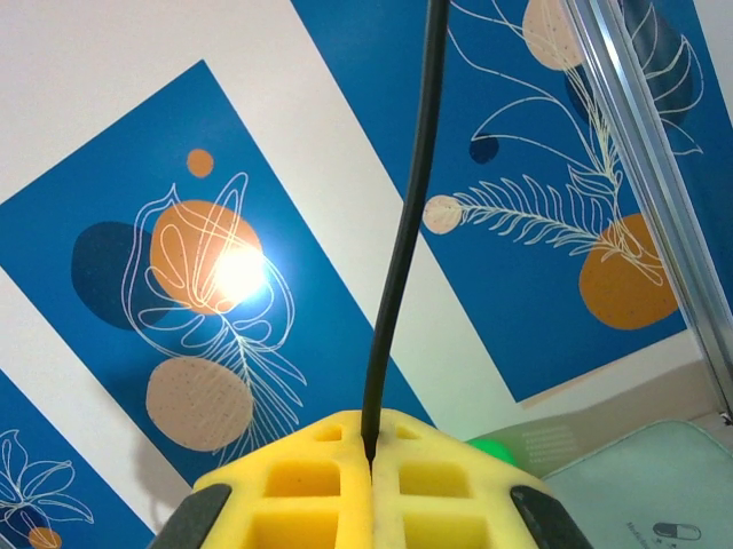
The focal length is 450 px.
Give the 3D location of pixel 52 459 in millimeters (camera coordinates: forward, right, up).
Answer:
(744, -521, -309)

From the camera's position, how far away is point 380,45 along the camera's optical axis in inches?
20.29

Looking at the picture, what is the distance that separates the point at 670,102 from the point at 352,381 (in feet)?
1.692

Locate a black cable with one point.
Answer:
(403, 263)

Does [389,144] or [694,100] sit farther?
[389,144]

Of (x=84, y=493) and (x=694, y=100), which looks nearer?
(x=694, y=100)

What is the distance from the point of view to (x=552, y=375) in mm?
644

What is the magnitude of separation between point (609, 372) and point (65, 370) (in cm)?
81.0

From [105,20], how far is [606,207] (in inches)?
25.45

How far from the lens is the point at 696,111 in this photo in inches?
16.86

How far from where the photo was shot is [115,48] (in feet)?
1.750

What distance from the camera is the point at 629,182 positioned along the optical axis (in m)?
0.549

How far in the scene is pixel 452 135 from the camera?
1.784 feet

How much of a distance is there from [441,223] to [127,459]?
0.634 metres

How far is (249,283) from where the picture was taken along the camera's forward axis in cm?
62.3

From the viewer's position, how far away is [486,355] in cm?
63.9

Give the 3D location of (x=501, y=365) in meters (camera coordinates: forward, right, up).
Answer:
(0.643, 0.196, -0.130)

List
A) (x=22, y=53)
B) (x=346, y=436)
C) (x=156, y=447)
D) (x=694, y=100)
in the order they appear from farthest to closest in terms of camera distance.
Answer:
(x=156, y=447)
(x=22, y=53)
(x=694, y=100)
(x=346, y=436)
